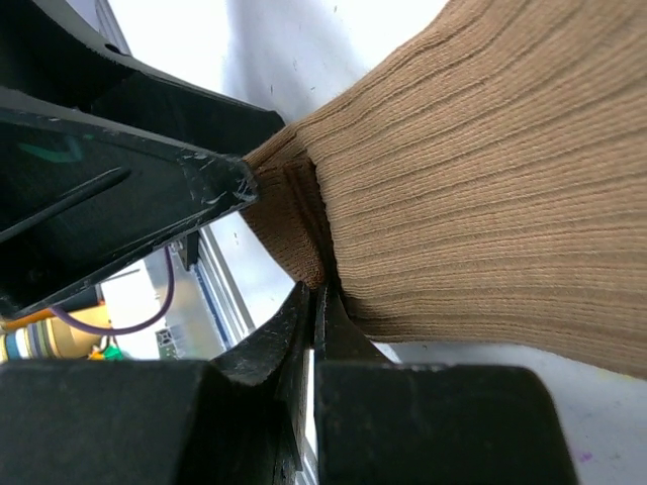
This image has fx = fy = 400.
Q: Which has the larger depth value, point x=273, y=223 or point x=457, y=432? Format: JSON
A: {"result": "point x=273, y=223"}
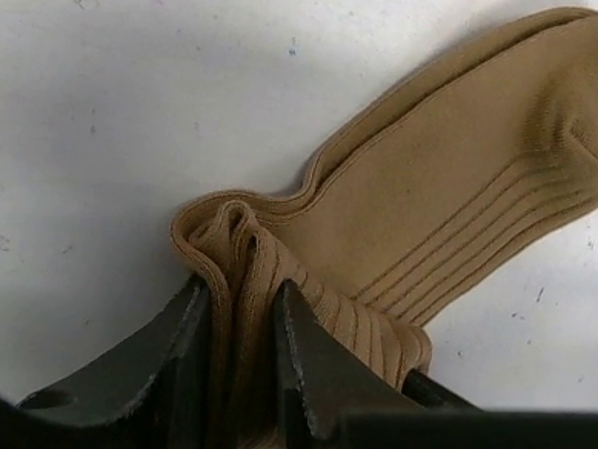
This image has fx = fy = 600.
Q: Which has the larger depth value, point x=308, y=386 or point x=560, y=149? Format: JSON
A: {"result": "point x=560, y=149"}
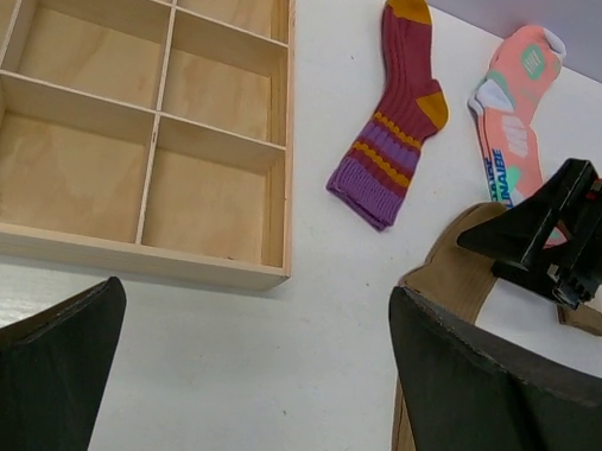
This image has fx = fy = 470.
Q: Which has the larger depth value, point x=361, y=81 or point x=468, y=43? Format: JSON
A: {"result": "point x=468, y=43"}
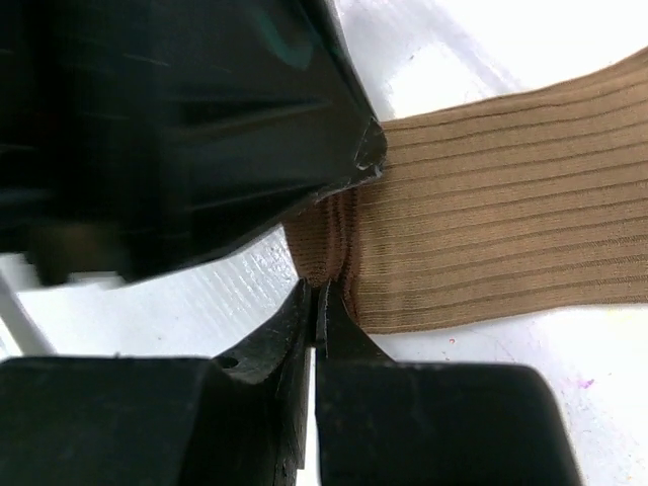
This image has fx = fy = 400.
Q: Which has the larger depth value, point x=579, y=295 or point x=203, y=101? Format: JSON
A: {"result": "point x=579, y=295"}
